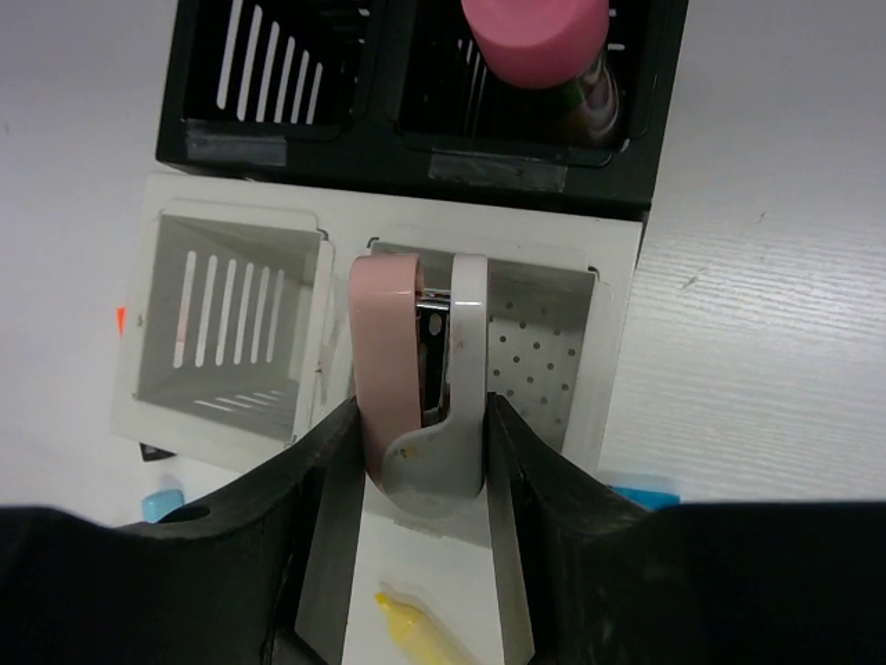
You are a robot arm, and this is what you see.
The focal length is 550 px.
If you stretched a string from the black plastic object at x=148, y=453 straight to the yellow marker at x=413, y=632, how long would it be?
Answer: 21cm.
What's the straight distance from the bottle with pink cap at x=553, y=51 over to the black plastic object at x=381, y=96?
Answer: 6cm.
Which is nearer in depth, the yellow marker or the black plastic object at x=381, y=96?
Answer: The black plastic object.
